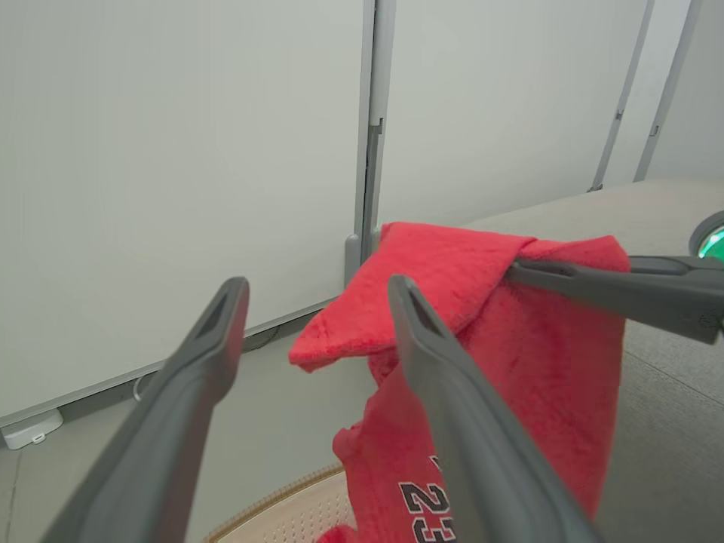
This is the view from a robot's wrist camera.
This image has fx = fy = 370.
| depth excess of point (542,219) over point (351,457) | 43.9 cm |
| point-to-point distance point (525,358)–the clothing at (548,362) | 1.1 cm |
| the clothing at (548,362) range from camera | 18.6 cm |
